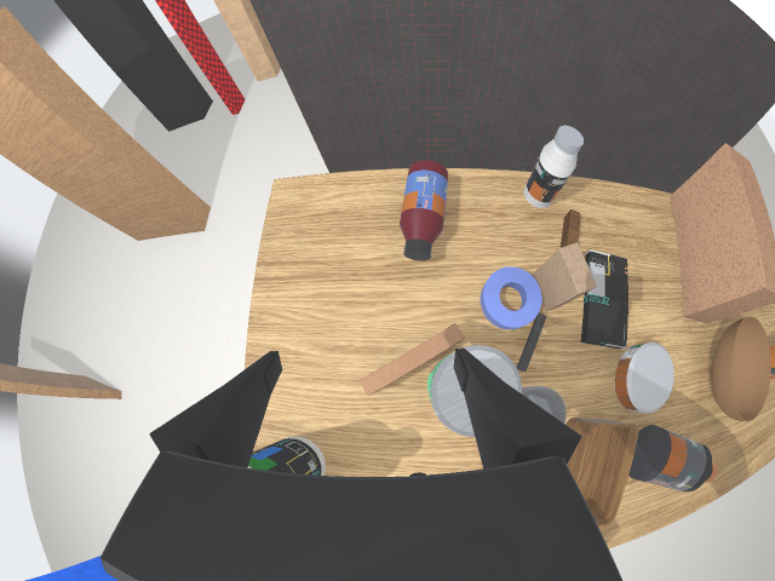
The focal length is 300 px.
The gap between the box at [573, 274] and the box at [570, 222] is 1.2 in.
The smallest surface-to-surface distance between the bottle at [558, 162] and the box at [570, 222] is 1.0 in.
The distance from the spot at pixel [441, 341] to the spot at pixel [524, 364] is 4.0 in.
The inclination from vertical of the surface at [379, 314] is 90 degrees.
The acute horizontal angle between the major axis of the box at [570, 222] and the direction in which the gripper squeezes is 68 degrees.
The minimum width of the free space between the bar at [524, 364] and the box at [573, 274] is 0.3 in.
